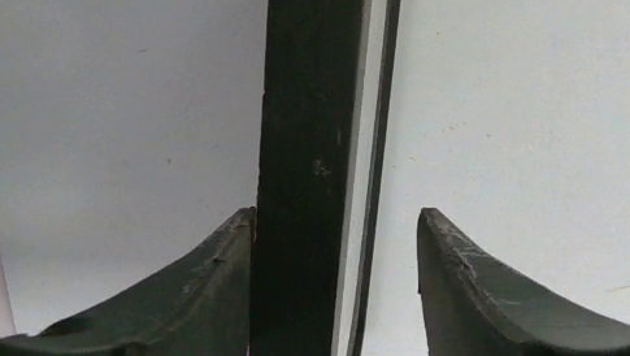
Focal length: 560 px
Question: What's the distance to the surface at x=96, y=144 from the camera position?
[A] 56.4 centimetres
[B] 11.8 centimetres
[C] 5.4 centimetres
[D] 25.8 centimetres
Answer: [A] 56.4 centimetres

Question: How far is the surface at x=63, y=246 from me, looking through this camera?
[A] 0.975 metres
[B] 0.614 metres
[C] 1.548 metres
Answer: [B] 0.614 metres

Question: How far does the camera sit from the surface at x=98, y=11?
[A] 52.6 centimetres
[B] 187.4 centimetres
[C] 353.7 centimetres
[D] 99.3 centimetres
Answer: [A] 52.6 centimetres

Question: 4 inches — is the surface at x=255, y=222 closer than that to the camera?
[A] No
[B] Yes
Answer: [A] No

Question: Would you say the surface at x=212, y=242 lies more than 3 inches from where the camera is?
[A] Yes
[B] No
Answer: [A] Yes

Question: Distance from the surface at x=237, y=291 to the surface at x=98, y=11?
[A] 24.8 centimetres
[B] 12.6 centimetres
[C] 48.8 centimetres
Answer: [C] 48.8 centimetres

